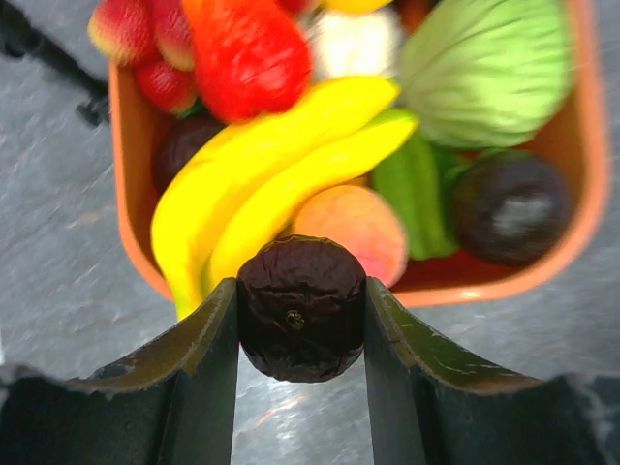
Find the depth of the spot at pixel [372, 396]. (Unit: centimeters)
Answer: 12 cm
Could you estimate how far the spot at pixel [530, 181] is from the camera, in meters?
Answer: 0.21 m
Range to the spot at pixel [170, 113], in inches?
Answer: 11 in
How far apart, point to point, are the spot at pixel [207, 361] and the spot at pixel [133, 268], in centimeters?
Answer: 35 cm
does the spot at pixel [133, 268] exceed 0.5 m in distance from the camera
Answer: no
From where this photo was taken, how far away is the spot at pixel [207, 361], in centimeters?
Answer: 9 cm
